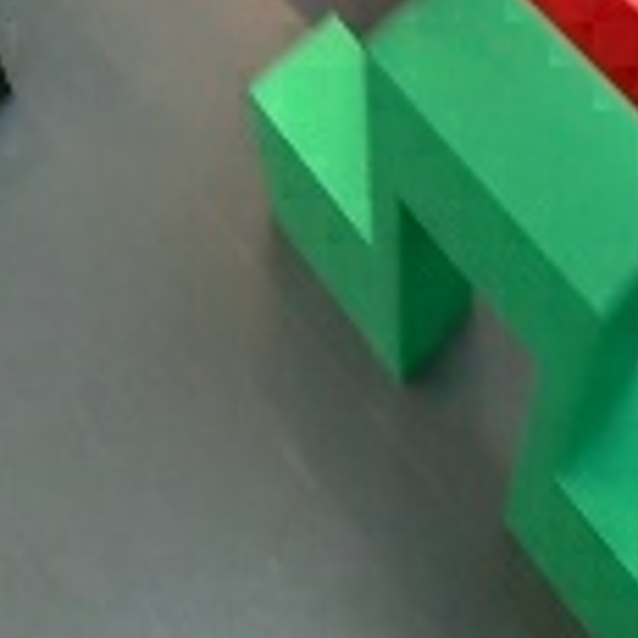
point (579, 529) distance to camera (mm) ... 190
point (585, 635) vs point (235, 19) farther ... point (235, 19)
point (196, 341) depth estimate (mm) ... 258
